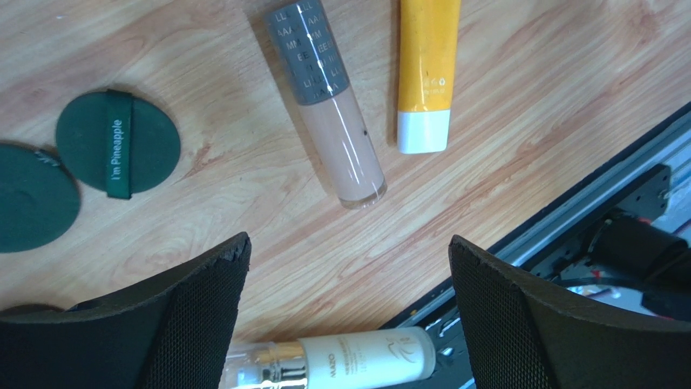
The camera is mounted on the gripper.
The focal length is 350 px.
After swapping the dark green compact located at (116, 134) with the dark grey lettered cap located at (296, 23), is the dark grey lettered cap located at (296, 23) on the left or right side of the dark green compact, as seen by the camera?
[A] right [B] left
B
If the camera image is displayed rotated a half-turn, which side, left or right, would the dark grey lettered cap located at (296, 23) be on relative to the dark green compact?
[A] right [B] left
B
